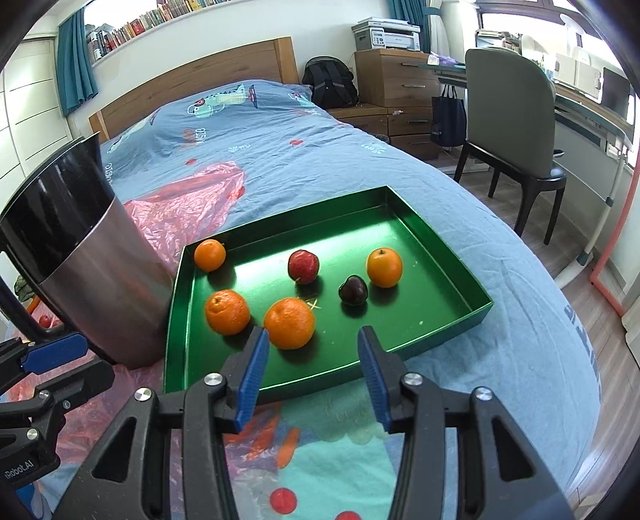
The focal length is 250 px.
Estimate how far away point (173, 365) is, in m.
0.195
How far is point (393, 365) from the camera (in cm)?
8.5
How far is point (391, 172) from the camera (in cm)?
41.6
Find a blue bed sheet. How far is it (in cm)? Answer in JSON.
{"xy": [296, 157], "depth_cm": 53.7}
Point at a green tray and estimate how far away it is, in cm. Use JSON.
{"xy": [439, 300], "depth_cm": 22.1}
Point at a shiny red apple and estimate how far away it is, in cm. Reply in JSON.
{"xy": [303, 266], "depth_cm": 24.6}
